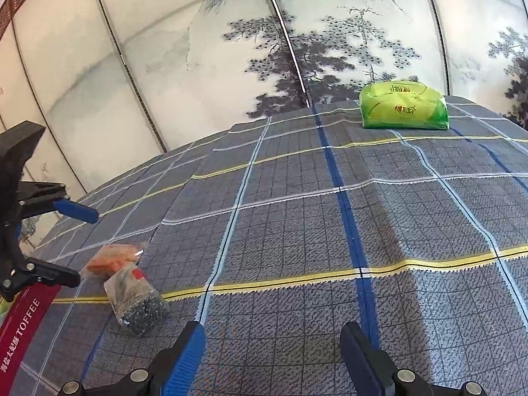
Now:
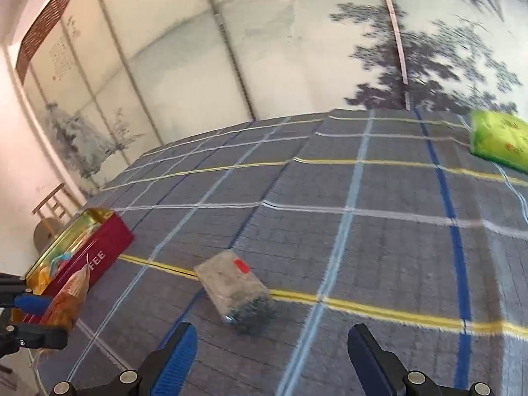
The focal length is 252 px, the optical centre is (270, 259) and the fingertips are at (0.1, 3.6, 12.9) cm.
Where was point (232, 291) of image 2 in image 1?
[126, 296]
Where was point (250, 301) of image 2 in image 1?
[141, 303]
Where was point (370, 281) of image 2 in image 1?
[254, 262]
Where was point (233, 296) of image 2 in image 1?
[127, 300]
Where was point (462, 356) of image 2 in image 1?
[362, 301]
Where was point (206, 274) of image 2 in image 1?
[110, 289]
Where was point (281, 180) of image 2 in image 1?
[179, 198]
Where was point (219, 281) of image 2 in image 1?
[119, 291]
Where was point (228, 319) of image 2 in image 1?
[125, 323]
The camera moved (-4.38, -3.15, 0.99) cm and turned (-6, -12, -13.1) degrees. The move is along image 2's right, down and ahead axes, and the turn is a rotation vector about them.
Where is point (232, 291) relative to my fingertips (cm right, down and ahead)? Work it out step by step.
In image 1: (126, 296)
Lens distortion: large, but it mostly cancels out here
With the camera's turn undone = (126, 296) rotated by (6, 12, 13.1) degrees = (188, 243)
Disparity in y = 243 - 291 = -48 px
Pixels from centre = 243 - 259 = -16 px
Depth = (focal length × move down - pixels from centre × move ahead) / disparity = (252 × (-3.15) - (-16) × 0.99) / (-48) = (-793.8 - (-15.84)) / (-48) = -777.96 / (-48) = 16.2 cm
Right of the camera = (x - centre x) × depth / focal length = (232 - 270) × 16.2 / 252 = -2.4 cm
Down from the camera = (y - centre y) × depth / focal length = (291 - 259) × 16.2 / 252 = 2.1 cm
Offset = (right, down, depth) - fingertips = (-2.4, 2.1, 16.2) - (0.1, 3.6, 12.9) = (-2.5, -1.5, 3.3) cm
Would the fingertips close on that exact spot? no
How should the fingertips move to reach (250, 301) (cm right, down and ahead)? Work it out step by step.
In image 1: (141, 303)
Lens distortion: too large to triangulate
Depth ≈ 16.4 cm
Right of the camera = (x - centre x) × depth / focal length = (250 - 270) × 16.4 / 252 = -1.3 cm
Down from the camera = (y - centre y) × depth / focal length = (301 - 259) × 16.4 / 252 = 2.7 cm
Offset = (right, down, depth) - fingertips = (-1.3, 2.7, 16.4) - (0.1, 3.6, 12.9) = (-1.4, -0.9, 3.5) cm
Would the fingertips close on that exact spot? no
